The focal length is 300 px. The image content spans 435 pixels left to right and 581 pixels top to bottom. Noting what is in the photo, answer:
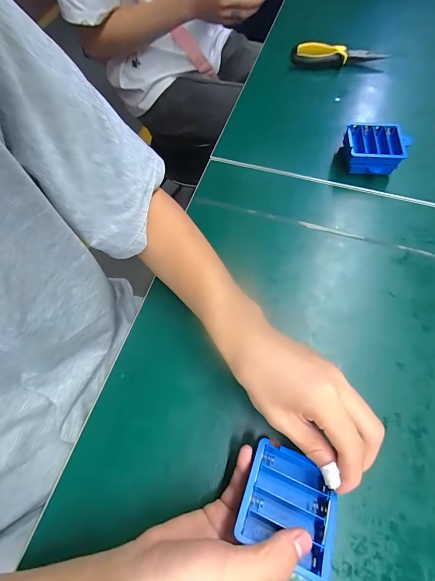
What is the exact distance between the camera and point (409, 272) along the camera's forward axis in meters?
0.355

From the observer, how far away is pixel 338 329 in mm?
330

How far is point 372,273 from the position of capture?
352 mm

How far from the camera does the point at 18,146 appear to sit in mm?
185

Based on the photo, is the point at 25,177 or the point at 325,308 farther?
the point at 325,308

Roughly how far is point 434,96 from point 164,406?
593 mm

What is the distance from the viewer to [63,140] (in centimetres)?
21.8

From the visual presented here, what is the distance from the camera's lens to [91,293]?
30.9cm

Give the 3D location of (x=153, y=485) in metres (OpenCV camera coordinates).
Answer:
(-0.059, 0.179, 0.277)

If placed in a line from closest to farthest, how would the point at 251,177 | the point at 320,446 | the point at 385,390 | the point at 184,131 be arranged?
the point at 320,446 → the point at 385,390 → the point at 251,177 → the point at 184,131

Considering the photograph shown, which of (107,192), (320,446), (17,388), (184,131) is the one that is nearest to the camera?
(320,446)

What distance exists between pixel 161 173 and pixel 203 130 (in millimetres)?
507

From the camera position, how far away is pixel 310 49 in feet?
1.656

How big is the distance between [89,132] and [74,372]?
0.274m

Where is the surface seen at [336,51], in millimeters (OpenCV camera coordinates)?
(202, -408, 503)

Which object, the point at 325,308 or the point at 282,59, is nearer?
the point at 325,308

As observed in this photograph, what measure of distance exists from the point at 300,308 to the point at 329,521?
0.625 feet

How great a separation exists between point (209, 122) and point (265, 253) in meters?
0.496

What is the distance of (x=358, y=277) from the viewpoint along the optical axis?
352 millimetres

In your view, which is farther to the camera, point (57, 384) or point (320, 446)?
point (57, 384)

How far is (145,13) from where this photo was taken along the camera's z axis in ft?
2.045

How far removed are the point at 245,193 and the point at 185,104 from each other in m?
0.408

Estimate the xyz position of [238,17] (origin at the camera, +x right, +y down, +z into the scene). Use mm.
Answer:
(41, -543, 583)
